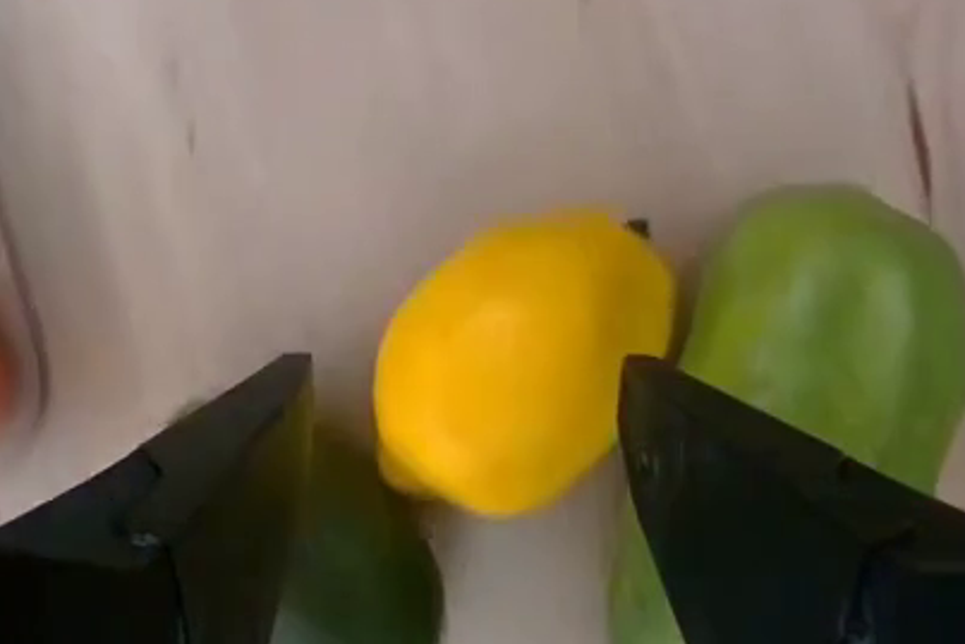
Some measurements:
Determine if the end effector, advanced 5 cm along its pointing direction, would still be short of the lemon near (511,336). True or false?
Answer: false
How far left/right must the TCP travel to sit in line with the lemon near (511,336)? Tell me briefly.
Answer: Roughly 0.9 cm right for the lemon near (511,336).
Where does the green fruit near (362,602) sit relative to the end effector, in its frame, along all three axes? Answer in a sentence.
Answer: Head 1.8 cm left, 5.1 cm down and 1.2 cm forward.
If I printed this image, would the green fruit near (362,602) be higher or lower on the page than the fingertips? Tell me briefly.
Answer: In the image, the green fruit near (362,602) appears lower than the fingertips.
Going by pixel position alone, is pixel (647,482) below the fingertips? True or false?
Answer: True.
